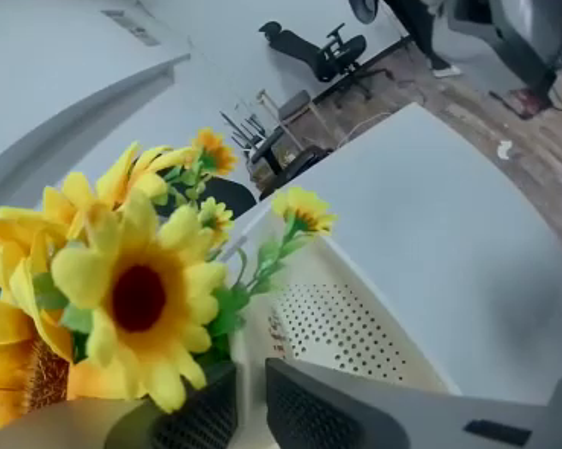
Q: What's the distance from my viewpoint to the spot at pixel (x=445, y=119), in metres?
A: Roughly 1.410 m.
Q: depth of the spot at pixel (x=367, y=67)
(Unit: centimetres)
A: Roughly 248.3 cm.
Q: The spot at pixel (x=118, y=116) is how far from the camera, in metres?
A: Roughly 1.041 m.
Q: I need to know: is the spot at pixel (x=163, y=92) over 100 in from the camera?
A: No.
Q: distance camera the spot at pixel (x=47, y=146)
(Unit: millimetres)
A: Roughly 614 mm.
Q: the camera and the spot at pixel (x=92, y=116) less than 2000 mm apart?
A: Yes.
